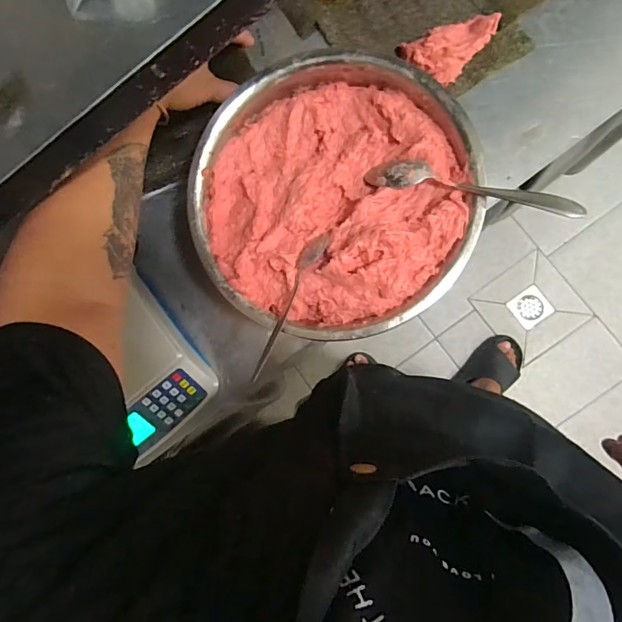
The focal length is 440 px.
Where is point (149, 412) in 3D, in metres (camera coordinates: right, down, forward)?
(-0.198, 0.123, 0.528)

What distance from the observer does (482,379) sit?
122.2 centimetres

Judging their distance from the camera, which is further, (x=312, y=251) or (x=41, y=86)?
(x=312, y=251)

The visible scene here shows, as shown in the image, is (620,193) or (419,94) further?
(620,193)

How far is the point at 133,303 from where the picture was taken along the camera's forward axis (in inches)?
19.05

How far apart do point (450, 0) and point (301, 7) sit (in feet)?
0.623

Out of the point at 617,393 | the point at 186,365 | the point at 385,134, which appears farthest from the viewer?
the point at 617,393

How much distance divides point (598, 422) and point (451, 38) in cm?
115.4

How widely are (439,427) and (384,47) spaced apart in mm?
486

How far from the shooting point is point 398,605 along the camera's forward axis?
193 millimetres

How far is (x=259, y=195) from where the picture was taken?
45.6cm

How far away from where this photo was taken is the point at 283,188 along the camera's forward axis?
462 millimetres

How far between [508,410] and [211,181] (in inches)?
14.10

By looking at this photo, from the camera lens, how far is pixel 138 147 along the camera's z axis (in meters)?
0.388

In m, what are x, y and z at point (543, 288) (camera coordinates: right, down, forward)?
(0.670, -0.068, 1.303)

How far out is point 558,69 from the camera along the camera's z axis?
534 millimetres

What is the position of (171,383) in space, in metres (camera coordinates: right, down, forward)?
(-0.169, 0.087, 0.524)

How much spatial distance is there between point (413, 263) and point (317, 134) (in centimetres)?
18.1

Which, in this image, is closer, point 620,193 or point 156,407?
point 156,407

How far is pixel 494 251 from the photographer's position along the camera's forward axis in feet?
4.324

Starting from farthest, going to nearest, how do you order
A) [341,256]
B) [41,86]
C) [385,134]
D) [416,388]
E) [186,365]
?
[186,365]
[385,134]
[341,256]
[416,388]
[41,86]

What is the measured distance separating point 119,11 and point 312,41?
36.9 centimetres

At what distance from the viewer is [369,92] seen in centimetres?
45.8
